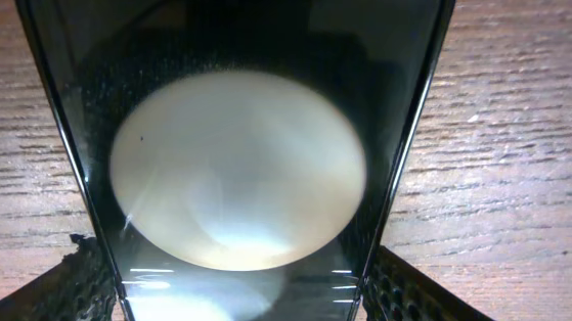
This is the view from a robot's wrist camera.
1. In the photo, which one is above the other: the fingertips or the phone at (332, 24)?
the phone at (332, 24)
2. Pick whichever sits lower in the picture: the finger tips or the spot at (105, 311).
the spot at (105, 311)
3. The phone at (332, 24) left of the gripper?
no
